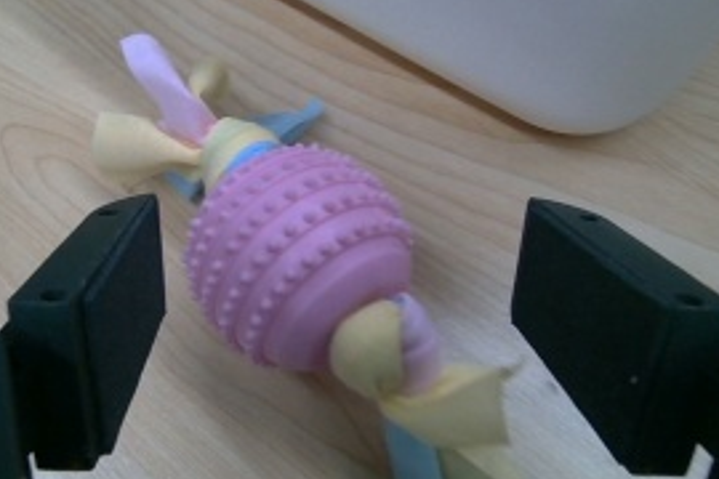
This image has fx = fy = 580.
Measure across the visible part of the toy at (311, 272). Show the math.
Actual span ≈ 14.6 cm
Edges: (122, 45), (480, 474)
Apparent span = √((480 - 122)² + (474 - 45)²) = 559 px
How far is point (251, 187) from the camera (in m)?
0.13
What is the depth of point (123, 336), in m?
0.08
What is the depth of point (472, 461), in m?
0.12
